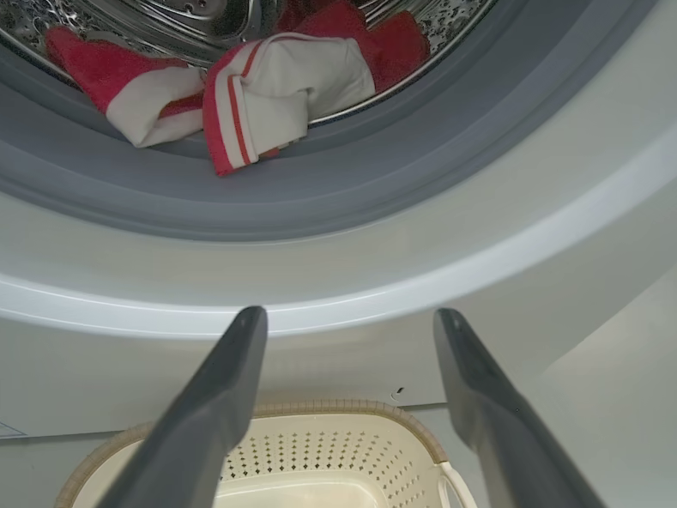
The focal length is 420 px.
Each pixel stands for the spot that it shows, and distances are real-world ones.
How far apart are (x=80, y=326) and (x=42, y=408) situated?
0.451 feet

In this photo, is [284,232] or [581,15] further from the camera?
[284,232]

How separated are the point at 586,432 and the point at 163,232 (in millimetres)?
557

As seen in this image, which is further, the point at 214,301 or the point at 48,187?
the point at 214,301

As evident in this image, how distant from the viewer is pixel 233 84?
0.264 m

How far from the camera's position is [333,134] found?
26.8cm

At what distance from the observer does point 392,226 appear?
0.880 ft

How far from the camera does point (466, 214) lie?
0.871ft

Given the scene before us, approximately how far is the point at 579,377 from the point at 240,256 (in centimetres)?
53.3

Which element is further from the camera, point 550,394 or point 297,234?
point 550,394

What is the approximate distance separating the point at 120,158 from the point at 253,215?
73 mm

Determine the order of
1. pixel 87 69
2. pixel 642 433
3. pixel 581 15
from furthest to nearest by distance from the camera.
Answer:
pixel 642 433
pixel 87 69
pixel 581 15

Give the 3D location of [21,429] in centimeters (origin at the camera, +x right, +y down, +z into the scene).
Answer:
(-27.2, 15.0, 35.0)

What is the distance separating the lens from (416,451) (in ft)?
1.150

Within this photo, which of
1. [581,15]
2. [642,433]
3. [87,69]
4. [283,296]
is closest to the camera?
[581,15]

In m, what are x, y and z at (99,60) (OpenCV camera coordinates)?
(-0.134, -0.108, 0.242)

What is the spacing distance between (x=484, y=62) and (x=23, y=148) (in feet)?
0.724

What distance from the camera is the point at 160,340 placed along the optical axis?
278mm

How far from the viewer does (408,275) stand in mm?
296

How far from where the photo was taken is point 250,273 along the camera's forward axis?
0.901 feet

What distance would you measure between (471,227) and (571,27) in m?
0.124

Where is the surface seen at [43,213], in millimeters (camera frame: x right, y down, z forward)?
(-146, -20, 211)

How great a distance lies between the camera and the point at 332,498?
0.416 m
